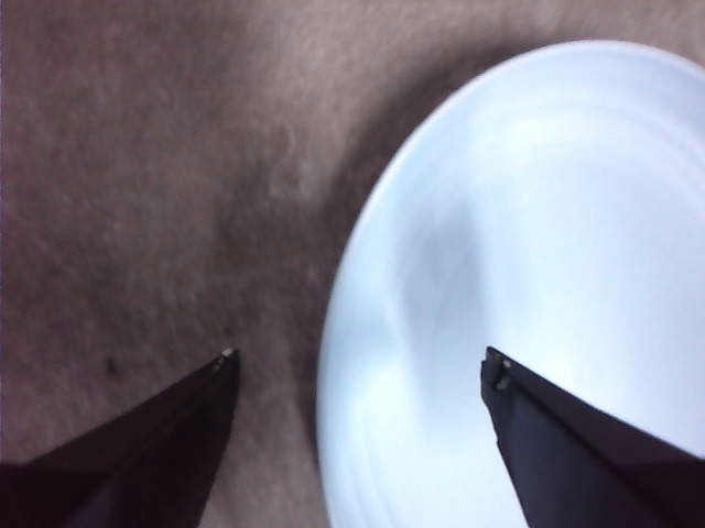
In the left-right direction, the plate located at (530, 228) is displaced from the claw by 5.7cm right.
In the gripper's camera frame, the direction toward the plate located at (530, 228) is up.
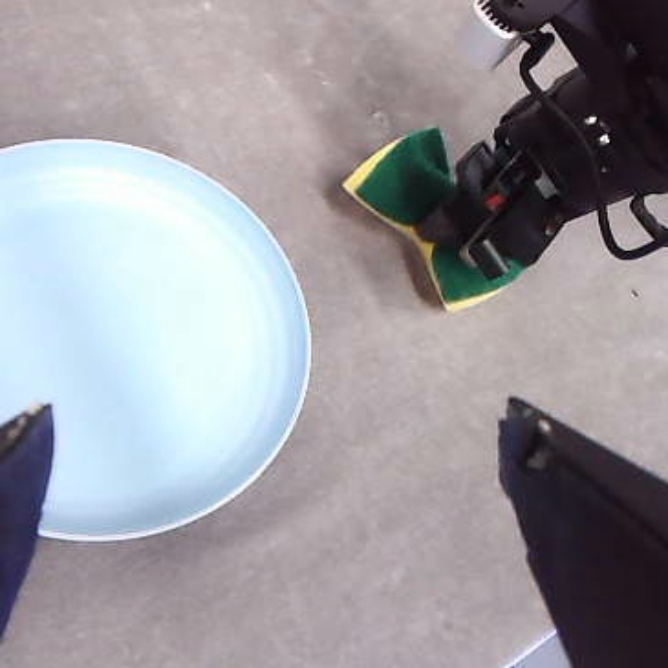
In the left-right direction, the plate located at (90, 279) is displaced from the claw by 9.3cm left.
